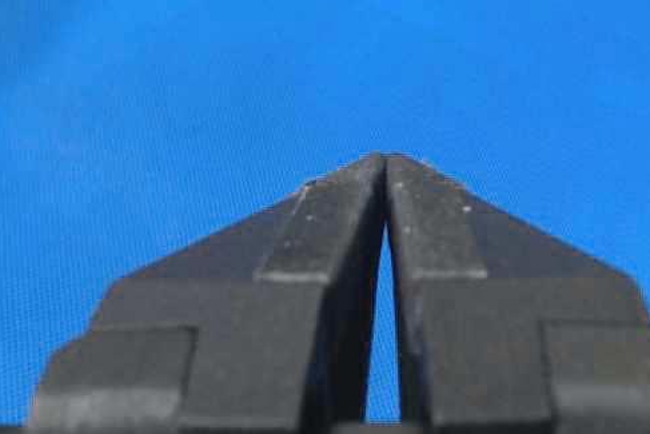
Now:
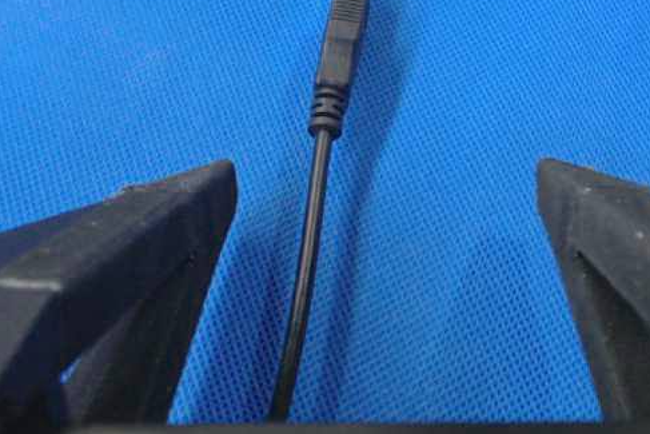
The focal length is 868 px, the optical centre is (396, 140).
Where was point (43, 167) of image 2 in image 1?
[64, 305]
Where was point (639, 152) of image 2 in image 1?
hidden
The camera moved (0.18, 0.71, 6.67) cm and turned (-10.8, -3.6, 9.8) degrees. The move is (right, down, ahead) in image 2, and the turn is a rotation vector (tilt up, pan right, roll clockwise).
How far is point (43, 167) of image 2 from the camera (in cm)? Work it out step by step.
In image 1: (64, 305)
Lens distortion: small
Without the rotation = (64, 305) rotated by (10.8, 3.6, -9.8) degrees = (149, 185)
Disparity in x = 149 - 43 = 106 px
Pixels from centre = 149 - 396 = -247 px
Depth = (focal length * move right - pixels from centre * move ahead) / disparity = (868 * 0.18 - (-247) * 6.67) / 106 = (156.24 - (-1647.49)) / 106 = 1803.73 / 106 = 17.0 cm
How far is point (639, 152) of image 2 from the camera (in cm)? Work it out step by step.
In image 1: hidden, so can't triangulate
Depth by eye: about 18.5 cm
